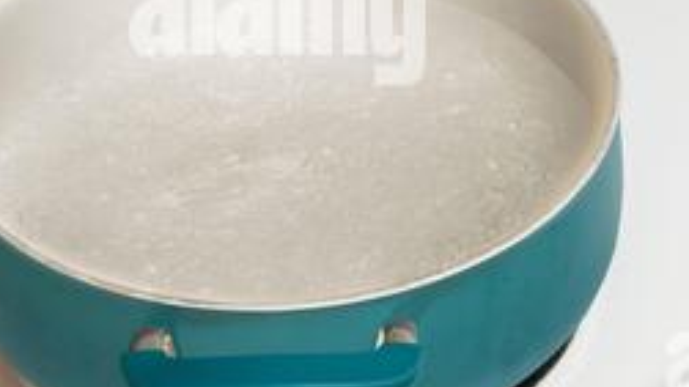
The saucepan handle at x=273, y=377 from the teal saucepan at x=278, y=185, distance? Answer in cm.
approx. 14.9 cm

Give the depth of the saucepan handle at x=273, y=377 relative to the camera. Answer in cm.
approx. 106.9 cm

